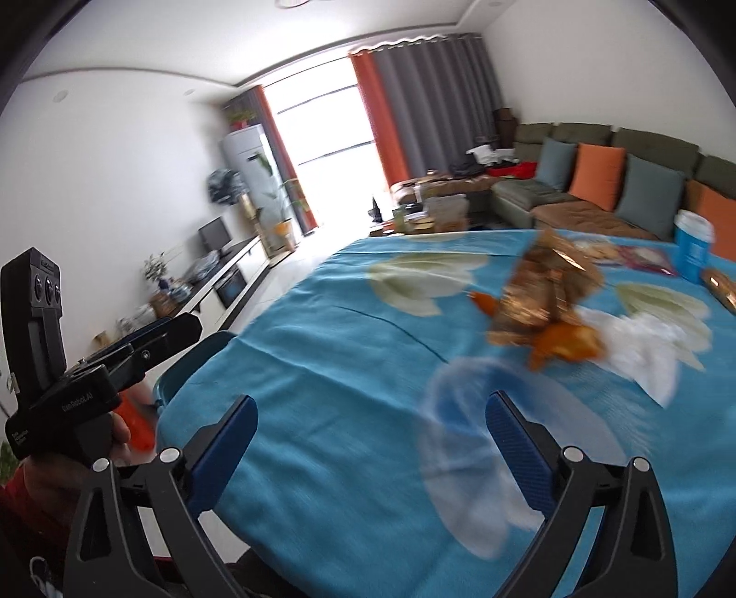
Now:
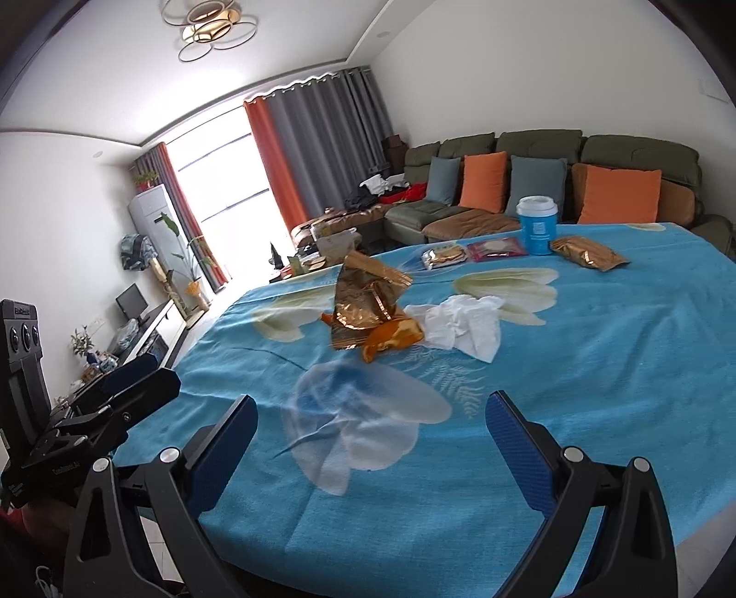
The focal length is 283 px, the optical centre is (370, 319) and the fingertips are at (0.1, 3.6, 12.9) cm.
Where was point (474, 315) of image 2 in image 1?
[657, 343]
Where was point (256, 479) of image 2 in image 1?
[365, 510]
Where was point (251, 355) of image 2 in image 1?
[365, 322]
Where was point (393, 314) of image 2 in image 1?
[569, 315]
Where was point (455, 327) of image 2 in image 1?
[635, 351]
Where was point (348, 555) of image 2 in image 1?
out of view
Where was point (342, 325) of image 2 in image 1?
[506, 314]
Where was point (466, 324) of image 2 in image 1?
[646, 350]
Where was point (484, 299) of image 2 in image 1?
[666, 325]
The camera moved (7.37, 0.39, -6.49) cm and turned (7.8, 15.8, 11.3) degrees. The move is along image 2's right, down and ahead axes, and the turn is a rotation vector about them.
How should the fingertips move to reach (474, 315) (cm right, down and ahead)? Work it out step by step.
Match in image 1: (657, 343)
Lens distortion: too large to triangulate
Depth: about 22.1 cm
Right of the camera: about 8.6 cm
Down from the camera: about -0.3 cm
Offset = (right, down, depth) - fingertips = (8.6, -0.3, 22.1) - (0.1, 3.6, 12.9) = (8.5, -3.9, 9.2) cm
Would closing now pinch that exact spot? no
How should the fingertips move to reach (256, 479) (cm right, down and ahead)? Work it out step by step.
Match in image 1: (365, 510)
Lens distortion: significant, but it mostly cancels in the depth
Corrected for the turn = (365, 510) rotated by (-7.8, -15.8, -11.3) degrees = (328, 583)
Shift in y = 583 - 479 = 104 px
Pixels from centre = 583 - 319 = 264 px
Depth = (focal length * move down - pixels from centre * move ahead) / shift = (283 * 0.39 - 264 * (-6.49)) / 104 = (110.37 - (-1713.36)) / 104 = 1823.73 / 104 = 17.5 cm
Right of the camera: about -8.5 cm
Down from the camera: about 12.0 cm
Offset = (right, down, depth) - fingertips = (-8.5, 12.0, 17.5) - (0.1, 3.6, 12.9) = (-8.6, 8.4, 4.6) cm
Would closing now pinch that exact spot? no
